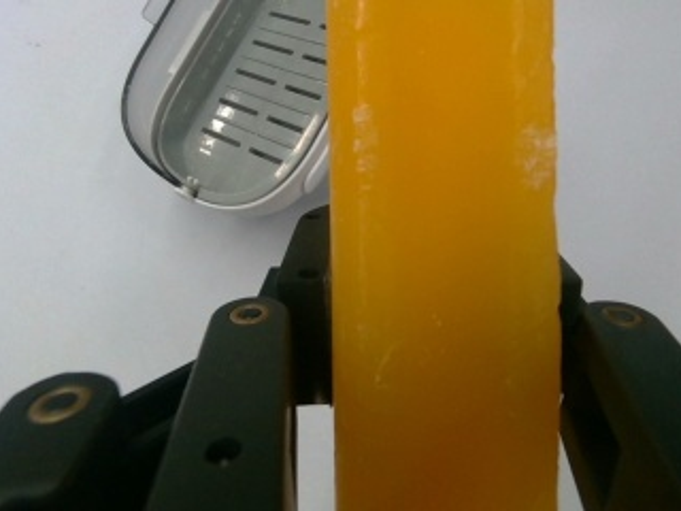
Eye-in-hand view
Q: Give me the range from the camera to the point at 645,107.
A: 0.219 m.
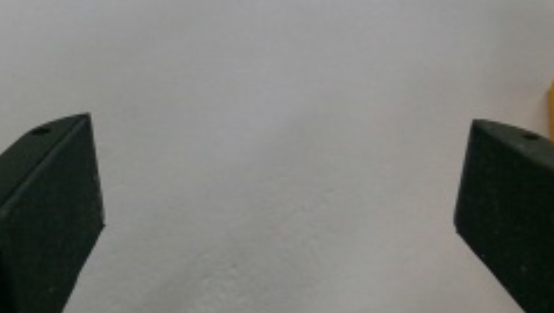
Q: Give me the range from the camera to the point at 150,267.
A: 0.158 m.
